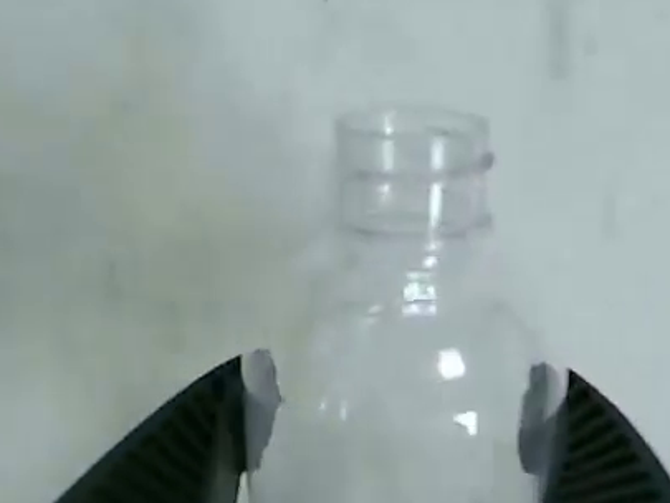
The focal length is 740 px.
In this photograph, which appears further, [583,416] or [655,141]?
[655,141]

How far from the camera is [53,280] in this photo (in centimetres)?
15.7

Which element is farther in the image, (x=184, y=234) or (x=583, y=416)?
(x=184, y=234)

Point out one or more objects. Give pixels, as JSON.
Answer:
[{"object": "clear bottle", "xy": [412, 320]}]

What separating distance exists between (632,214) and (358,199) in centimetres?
6.7

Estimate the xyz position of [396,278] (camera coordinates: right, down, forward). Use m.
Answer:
(0.013, 0.006, 0.154)

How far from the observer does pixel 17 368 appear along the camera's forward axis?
6.24 inches

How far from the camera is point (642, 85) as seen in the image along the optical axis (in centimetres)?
17.0

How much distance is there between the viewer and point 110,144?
6.04 inches

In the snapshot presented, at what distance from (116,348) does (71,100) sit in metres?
0.052

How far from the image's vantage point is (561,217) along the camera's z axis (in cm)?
17.2

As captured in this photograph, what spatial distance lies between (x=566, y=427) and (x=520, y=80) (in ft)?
0.276

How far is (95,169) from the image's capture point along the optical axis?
154 mm

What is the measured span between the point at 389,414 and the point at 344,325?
0.020 meters

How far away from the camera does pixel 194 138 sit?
156 millimetres

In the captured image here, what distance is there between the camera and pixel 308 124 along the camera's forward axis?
0.159 metres

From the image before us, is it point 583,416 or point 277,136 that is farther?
point 277,136

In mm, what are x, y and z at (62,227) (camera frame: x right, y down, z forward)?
(-56, -5, 155)
